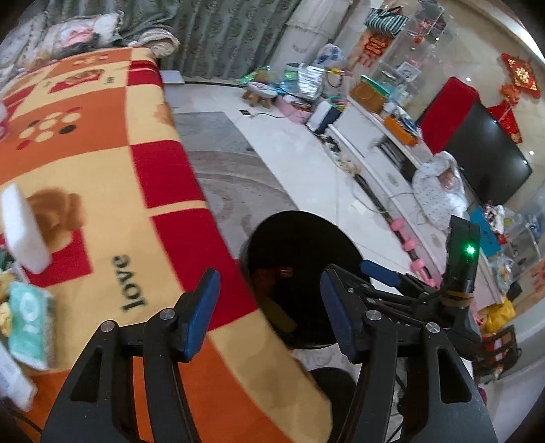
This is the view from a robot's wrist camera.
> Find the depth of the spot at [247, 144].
47.8in.
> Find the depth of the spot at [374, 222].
51.3in.
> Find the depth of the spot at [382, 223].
52.6in.
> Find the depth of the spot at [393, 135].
47.7in.
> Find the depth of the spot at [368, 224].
49.5in.
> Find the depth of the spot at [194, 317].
3.0in.
